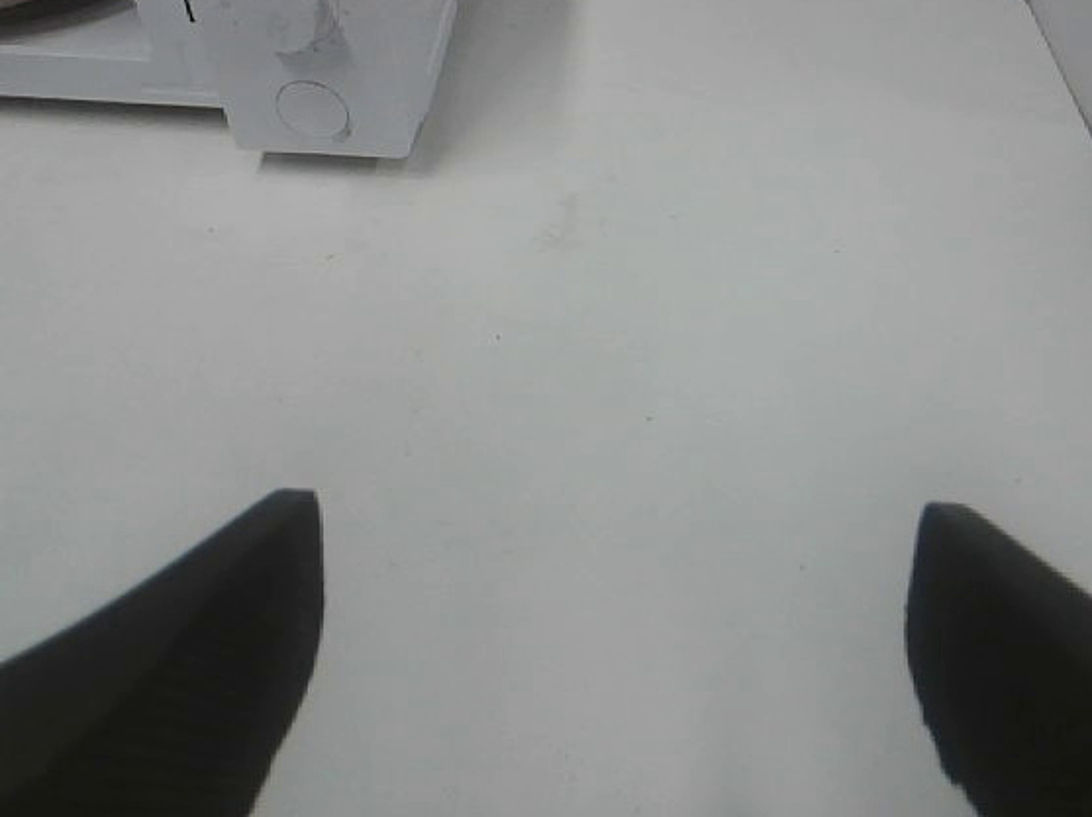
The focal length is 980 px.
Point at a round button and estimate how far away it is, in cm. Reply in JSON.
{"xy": [310, 110], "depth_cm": 49.9}
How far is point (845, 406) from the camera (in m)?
0.435
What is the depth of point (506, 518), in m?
0.394
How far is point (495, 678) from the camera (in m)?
0.352
